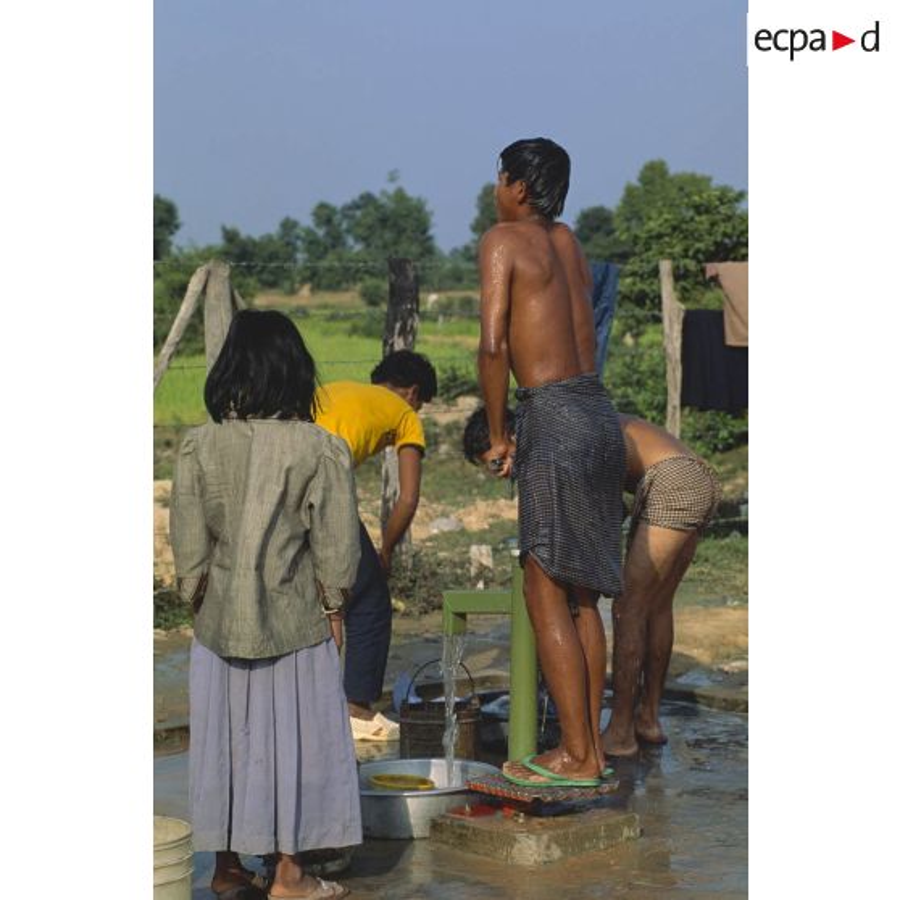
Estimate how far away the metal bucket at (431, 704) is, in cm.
626.2
